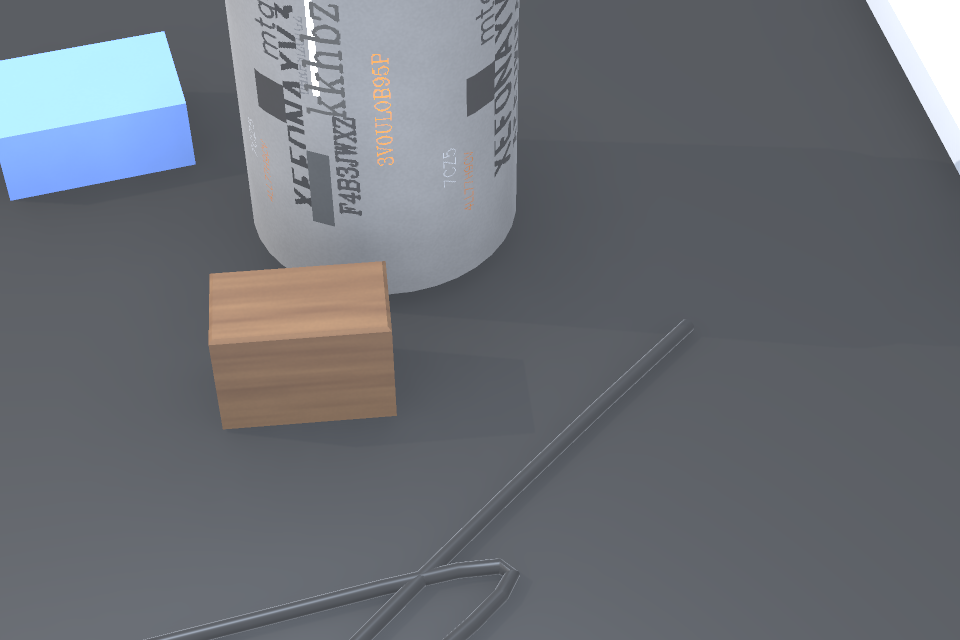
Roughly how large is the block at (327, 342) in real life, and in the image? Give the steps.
True size ~ 4.1 cm
Endpoints: (210, 351), (391, 338)
Apparent size = sqrt((391 - 210)**2 + (351 - 338)**2) = 181 px
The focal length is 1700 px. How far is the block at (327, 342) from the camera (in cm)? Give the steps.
Depth = focal length * true size / apparent size = 1700 * 4.1 / 181 = 38.5 cm
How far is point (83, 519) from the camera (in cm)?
38.6
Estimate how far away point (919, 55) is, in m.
0.488
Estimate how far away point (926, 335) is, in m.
0.425
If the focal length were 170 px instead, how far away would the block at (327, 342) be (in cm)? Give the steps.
Depth = focal length * true size / apparent size = 170 * 4.1 / 181 = 3.9 cm
